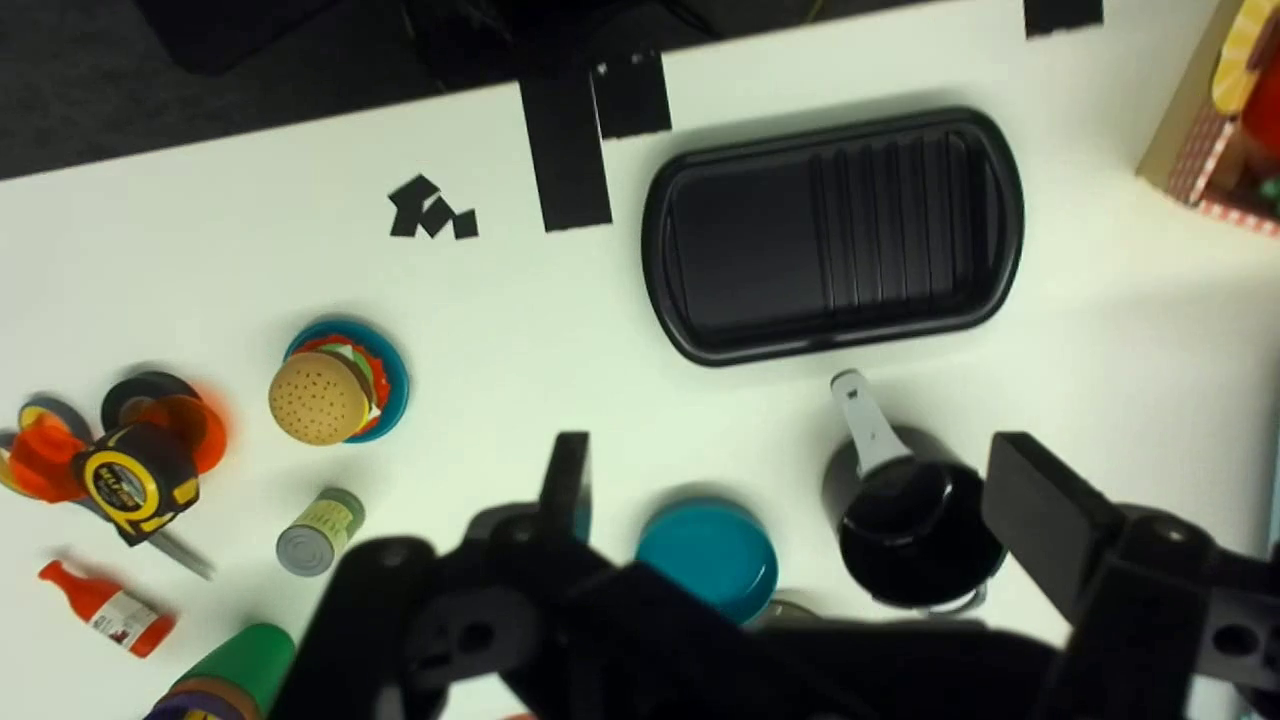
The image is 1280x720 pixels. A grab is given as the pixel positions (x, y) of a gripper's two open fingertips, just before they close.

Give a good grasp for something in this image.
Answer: [[290, 506], [351, 554]]

